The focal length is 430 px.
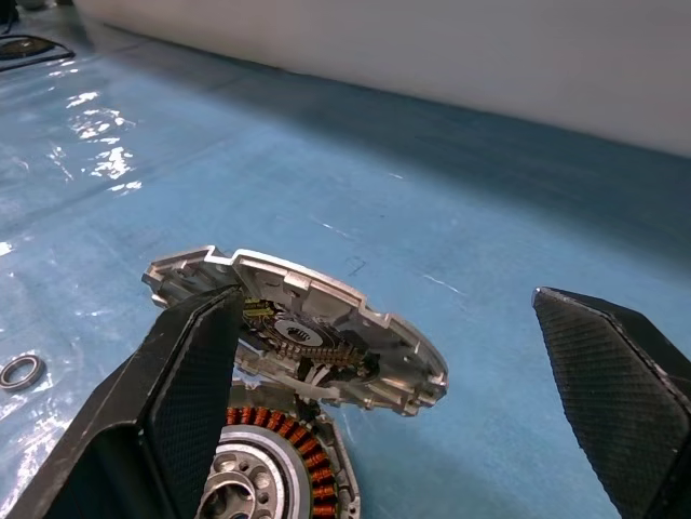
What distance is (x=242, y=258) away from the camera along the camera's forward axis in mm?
102

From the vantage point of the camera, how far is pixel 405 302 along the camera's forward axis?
0.24 meters

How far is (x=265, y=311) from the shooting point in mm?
119

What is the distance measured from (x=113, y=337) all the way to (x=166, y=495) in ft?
0.66

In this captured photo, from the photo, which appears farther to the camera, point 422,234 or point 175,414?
point 422,234

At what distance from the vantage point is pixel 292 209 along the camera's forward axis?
1.049ft

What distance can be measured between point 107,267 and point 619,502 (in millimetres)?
299

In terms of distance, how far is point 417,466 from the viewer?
6.74 inches

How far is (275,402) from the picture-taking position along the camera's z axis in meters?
0.17

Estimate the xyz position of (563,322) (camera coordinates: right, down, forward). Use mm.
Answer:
(48, 13, 91)

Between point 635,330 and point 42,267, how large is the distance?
339 millimetres

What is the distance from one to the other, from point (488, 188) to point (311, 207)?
0.433 feet

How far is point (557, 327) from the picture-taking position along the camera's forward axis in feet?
0.31

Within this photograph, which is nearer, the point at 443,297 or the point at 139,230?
the point at 443,297

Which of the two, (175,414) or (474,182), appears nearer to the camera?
(175,414)

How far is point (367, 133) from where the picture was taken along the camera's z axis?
404 millimetres

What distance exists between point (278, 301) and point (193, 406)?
42mm

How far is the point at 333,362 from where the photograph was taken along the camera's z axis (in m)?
0.13

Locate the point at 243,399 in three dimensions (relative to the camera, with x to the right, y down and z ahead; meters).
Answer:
(-0.038, 0.055, 0.169)

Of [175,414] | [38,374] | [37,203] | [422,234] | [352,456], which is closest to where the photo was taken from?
[175,414]

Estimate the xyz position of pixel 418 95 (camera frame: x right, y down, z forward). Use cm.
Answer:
(8.3, -17.6, 45.0)

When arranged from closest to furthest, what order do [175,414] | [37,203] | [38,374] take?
[175,414], [38,374], [37,203]

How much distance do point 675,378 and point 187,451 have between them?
0.08 m
